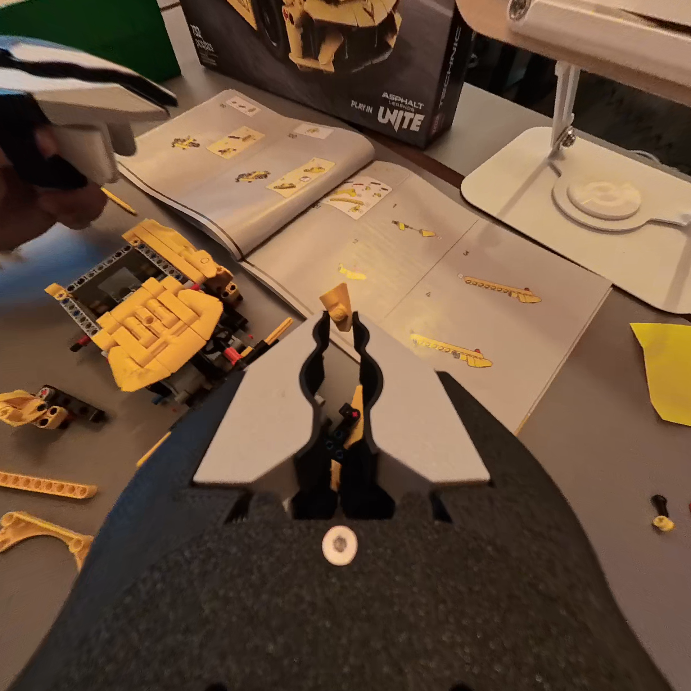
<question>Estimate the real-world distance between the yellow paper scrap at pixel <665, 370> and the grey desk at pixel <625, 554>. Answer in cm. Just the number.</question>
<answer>13.0</answer>
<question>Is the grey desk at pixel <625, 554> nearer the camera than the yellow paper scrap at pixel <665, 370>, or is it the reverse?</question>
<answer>grey desk</answer>
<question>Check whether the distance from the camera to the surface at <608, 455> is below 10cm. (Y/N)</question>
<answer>N.</answer>
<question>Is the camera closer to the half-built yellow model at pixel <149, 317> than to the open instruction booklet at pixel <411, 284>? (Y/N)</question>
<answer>Y.</answer>
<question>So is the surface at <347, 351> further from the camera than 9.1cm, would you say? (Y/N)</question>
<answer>Y.</answer>
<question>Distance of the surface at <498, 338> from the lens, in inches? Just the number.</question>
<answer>8.9</answer>
